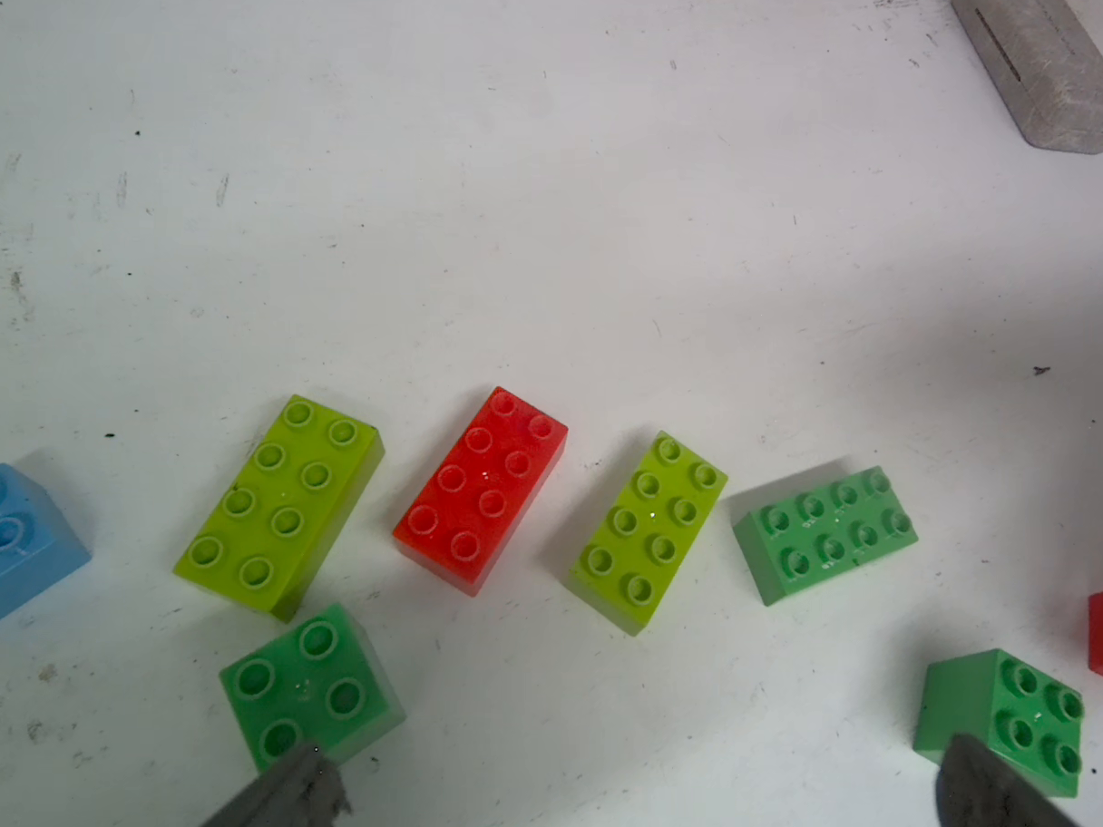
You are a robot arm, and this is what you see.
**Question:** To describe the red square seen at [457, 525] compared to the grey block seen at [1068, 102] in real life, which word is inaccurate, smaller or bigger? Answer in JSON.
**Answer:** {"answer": "bigger"}

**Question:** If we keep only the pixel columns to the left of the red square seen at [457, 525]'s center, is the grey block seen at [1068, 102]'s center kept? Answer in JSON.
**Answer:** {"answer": "no"}

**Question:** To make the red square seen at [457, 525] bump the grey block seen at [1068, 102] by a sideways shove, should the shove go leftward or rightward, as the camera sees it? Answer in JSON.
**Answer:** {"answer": "rightward"}

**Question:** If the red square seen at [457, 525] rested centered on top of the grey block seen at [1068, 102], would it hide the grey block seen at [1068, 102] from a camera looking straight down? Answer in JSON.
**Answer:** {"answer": "no"}

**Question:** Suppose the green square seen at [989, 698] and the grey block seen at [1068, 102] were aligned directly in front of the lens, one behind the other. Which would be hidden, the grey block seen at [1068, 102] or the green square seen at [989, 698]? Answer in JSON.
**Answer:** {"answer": "the grey block"}

